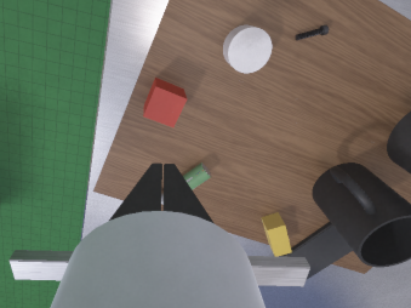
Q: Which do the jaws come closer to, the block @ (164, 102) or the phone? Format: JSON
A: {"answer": "block"}
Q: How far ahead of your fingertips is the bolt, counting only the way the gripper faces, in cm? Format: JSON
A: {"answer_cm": 11.9}
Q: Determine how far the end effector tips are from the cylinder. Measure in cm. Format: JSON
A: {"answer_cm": 14.5}
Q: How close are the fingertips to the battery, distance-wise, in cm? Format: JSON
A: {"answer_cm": 14.1}
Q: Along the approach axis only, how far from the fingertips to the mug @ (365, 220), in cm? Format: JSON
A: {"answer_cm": 5.8}
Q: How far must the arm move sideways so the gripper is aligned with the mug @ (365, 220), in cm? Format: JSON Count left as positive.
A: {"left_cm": -20.9}
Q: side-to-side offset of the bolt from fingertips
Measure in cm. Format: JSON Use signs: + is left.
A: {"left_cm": -14.4}
